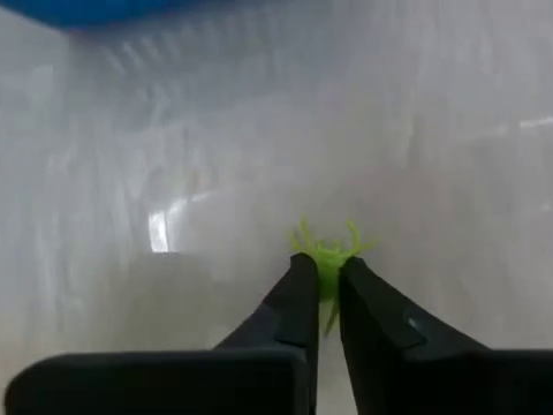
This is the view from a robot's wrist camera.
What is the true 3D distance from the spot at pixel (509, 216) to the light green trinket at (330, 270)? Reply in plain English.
Just about 2.4 inches.

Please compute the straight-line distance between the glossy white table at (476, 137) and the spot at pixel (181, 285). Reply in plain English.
The distance is about 4.0 inches.

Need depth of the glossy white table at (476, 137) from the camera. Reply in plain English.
I'd estimate 4.5 inches.

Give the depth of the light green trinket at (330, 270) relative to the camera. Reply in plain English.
It's roughly 3.9 inches from the lens.

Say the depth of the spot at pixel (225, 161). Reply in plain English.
The camera is 4.4 inches from the spot at pixel (225, 161).

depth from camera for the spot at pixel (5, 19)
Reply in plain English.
It's 4.5 inches away.

